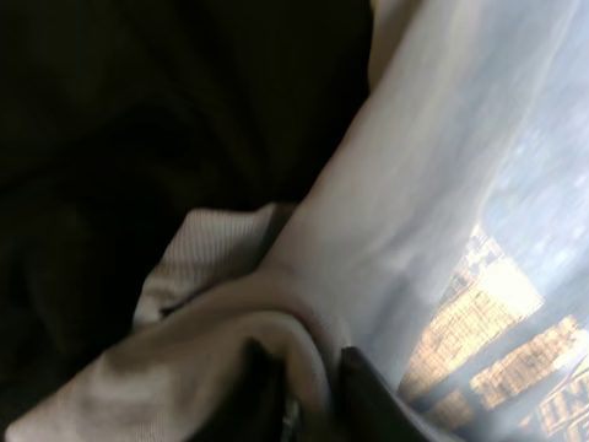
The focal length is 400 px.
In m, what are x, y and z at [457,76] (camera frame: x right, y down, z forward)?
(0.044, -0.039, 0.106)

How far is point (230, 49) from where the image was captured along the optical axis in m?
0.111

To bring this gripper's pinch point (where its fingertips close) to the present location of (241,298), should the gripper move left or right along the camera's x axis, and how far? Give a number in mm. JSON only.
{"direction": "left", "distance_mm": 18}

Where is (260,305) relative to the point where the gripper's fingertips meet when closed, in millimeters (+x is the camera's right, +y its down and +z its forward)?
(-12, -12, 9)

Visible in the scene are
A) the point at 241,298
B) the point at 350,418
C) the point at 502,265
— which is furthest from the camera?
the point at 502,265

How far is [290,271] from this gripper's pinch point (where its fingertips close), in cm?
2.7

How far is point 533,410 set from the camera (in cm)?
15.1

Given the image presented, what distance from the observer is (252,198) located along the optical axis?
0.126m

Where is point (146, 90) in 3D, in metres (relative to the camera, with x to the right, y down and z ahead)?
(-0.041, -0.036, 0.113)

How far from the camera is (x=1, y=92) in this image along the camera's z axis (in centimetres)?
11.0

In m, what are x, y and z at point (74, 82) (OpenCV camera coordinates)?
(-0.060, -0.038, 0.111)

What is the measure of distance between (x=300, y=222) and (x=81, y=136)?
0.065 m

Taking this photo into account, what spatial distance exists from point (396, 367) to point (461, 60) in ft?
0.325

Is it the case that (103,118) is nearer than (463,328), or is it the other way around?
(103,118)

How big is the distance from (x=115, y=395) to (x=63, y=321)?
0.030 meters

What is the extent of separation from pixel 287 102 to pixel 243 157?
21 millimetres

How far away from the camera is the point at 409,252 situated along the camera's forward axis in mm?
118

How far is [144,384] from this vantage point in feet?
0.345

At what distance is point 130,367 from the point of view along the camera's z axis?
10.8 cm

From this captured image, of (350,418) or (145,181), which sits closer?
(350,418)

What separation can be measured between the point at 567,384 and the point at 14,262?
195mm

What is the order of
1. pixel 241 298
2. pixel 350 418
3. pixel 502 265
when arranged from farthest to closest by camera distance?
pixel 502 265 > pixel 241 298 > pixel 350 418

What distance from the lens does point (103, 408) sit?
0.365 feet

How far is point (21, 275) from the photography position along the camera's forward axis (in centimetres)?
11.8

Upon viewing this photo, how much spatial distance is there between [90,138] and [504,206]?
127mm

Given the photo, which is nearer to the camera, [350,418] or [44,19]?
[350,418]

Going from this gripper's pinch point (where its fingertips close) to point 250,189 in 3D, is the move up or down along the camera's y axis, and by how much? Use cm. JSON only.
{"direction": "up", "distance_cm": 4.4}
